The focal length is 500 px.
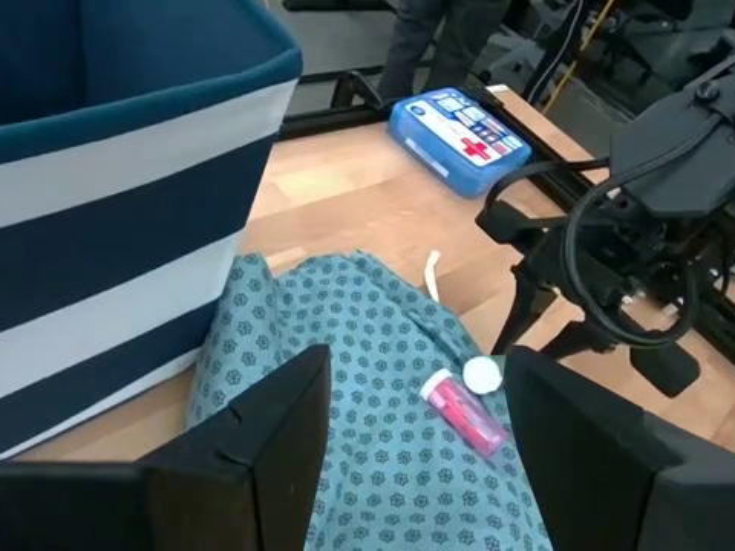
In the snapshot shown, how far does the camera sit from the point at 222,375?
30.4cm

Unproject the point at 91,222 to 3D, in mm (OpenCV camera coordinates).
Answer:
(-99, -19, 178)

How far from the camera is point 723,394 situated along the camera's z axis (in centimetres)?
53.9

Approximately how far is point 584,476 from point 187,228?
19.6 cm

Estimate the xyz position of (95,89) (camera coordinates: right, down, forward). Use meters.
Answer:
(-0.206, -0.141, 0.374)

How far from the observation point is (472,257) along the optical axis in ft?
1.837

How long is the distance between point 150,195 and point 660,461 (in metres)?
0.182

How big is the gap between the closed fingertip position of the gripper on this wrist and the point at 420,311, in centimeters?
31.7

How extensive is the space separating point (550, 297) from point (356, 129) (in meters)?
0.373

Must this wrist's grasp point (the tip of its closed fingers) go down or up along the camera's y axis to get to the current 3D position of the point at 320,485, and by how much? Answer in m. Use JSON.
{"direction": "down", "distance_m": 0.113}

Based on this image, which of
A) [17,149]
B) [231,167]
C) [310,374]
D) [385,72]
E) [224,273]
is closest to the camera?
[310,374]

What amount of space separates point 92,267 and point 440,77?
6.977 feet

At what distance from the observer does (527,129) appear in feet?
2.561

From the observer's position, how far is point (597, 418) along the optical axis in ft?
0.234

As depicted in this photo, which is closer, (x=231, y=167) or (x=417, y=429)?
(x=231, y=167)

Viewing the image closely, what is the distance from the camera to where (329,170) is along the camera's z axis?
0.579m

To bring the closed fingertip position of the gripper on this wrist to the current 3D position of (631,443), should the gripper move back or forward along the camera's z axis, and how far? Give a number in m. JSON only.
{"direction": "back", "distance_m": 0.045}

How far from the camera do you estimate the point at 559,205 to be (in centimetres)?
69.2

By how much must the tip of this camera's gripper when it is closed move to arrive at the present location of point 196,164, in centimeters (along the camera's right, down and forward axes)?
(-7.6, -6.3, 8.3)

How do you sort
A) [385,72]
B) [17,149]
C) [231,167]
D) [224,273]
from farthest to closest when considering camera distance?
[385,72], [224,273], [231,167], [17,149]

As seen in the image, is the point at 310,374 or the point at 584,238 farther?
the point at 584,238

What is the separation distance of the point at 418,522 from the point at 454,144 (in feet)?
1.529

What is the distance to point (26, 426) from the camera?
10.74 inches

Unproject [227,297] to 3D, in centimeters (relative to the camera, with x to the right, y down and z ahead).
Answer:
(-9.2, 1.5, 32.5)

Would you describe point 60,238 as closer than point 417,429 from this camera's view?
Yes

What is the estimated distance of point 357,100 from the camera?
2.369 ft

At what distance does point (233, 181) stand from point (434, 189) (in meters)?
0.430
